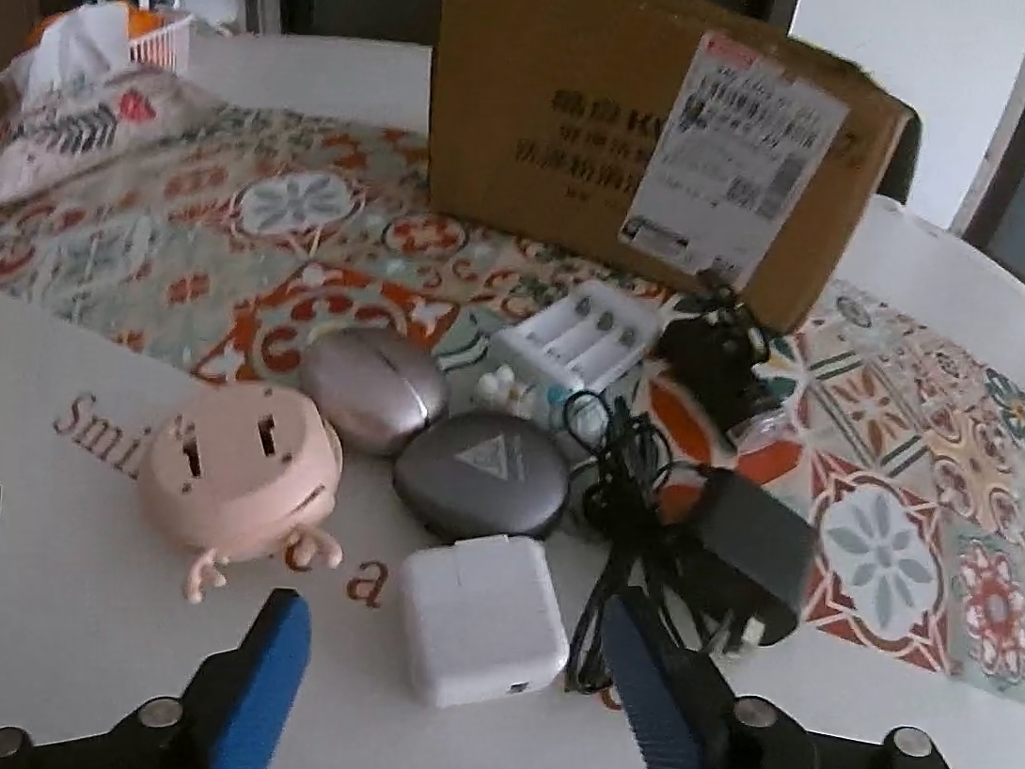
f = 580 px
<question>If someone wrote a plus sign in front of their answer for the length of the cardboard box at pixel (559, 70) minus the length of the white battery charger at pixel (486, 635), did they err?
A) yes
B) no</question>
<answer>B</answer>
<question>Which of the cardboard box at pixel (559, 70) or the white battery charger would throw a shadow covering less area if both stood equally far from a single light?
A) the cardboard box
B) the white battery charger</question>
<answer>B</answer>
